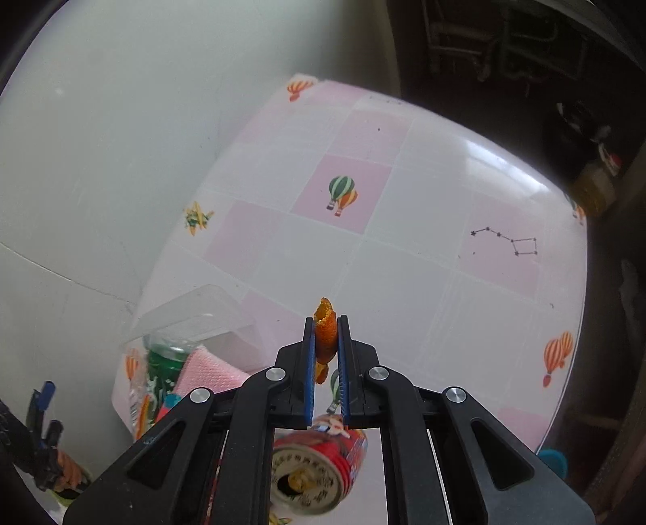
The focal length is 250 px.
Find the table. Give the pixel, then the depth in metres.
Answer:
[424,259], 0.210 metres

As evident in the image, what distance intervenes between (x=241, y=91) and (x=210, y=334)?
0.418 meters

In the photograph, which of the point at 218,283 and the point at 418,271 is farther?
the point at 218,283

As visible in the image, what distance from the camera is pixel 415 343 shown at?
0.186 m

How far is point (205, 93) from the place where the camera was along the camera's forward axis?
30.3 centimetres

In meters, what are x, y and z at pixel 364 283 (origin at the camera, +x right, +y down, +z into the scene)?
(0.031, 0.016, 0.217)

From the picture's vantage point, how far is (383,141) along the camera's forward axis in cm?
27.4

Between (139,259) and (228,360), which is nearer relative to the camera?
(228,360)

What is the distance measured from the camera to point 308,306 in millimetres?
222

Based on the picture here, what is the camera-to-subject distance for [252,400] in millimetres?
62

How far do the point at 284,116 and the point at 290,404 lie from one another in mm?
415

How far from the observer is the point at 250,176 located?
0.312 meters

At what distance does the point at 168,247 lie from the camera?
0.312 metres

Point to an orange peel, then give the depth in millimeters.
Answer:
(326, 334), 105 millimeters

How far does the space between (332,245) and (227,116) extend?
33.8cm

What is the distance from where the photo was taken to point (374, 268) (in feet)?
0.720

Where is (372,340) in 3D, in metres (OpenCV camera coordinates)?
(0.036, 0.062, 0.197)

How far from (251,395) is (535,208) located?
11.55 inches
